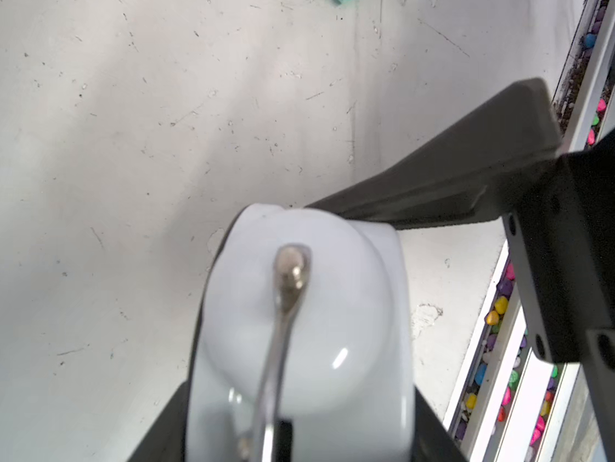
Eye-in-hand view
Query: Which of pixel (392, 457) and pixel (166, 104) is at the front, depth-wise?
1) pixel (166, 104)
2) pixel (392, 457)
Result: 2
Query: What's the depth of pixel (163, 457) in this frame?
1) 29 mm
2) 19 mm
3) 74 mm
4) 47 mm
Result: 3
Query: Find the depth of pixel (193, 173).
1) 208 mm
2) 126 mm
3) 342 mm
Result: 1
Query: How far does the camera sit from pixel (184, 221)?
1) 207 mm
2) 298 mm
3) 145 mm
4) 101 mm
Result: 1
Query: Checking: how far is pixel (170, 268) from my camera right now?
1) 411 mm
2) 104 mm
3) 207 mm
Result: 3
